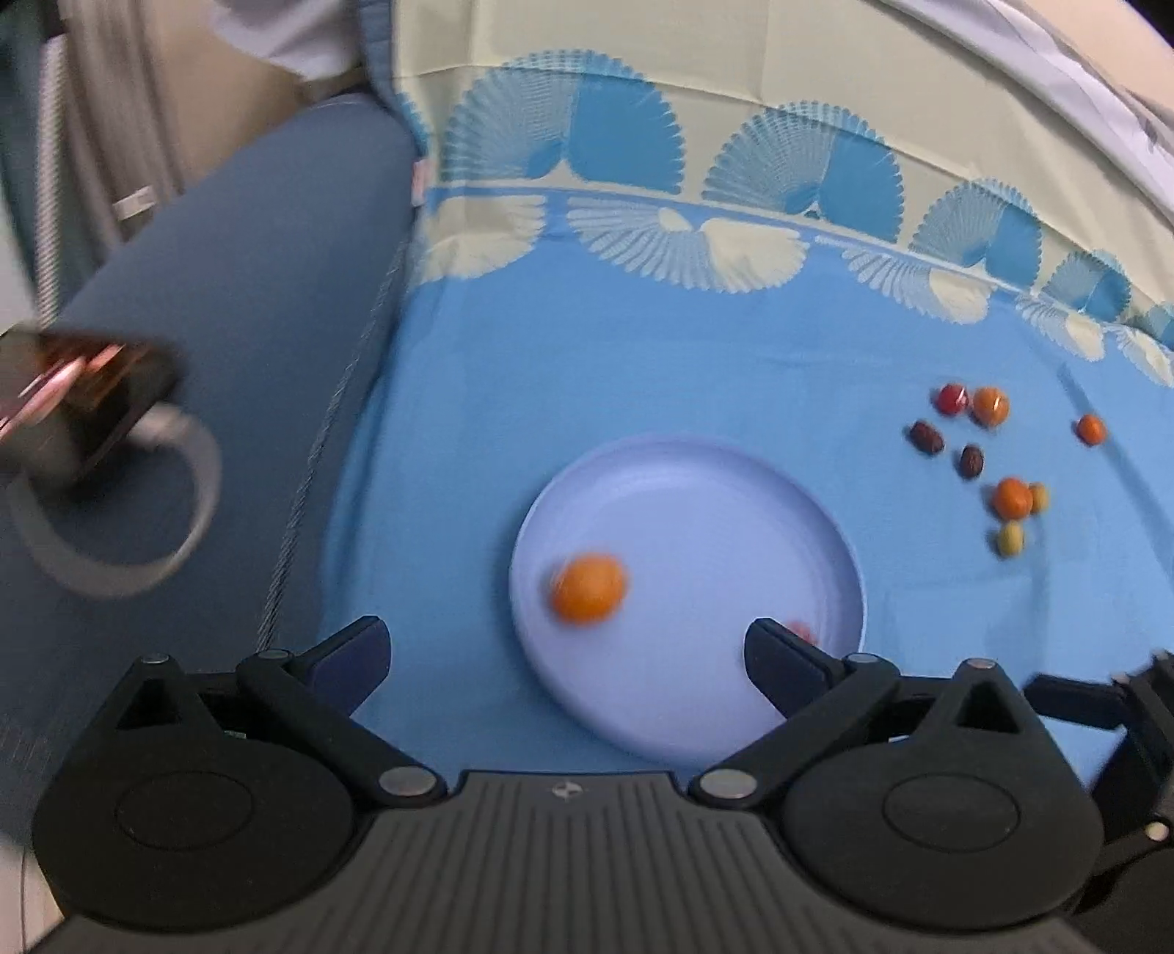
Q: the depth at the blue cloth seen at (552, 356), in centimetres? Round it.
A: about 42 centimetres
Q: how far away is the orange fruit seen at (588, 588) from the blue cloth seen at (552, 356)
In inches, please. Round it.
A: about 9 inches
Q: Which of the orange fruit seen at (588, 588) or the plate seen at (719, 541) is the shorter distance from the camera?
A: the orange fruit
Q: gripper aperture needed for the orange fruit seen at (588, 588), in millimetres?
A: about 38 millimetres
